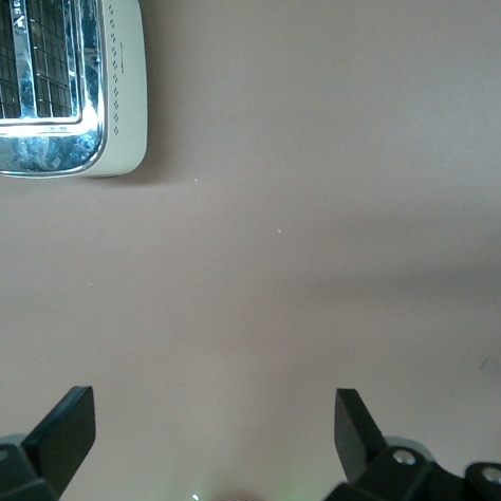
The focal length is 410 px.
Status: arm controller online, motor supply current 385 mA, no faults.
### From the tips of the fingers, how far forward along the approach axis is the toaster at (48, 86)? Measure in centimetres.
29.4

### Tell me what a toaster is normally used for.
Browning slices of bread.

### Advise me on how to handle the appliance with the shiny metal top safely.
Unplug it and let it cool first.

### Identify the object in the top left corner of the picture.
It is a white toaster with a shiny chrome top.

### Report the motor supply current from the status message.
385 mA

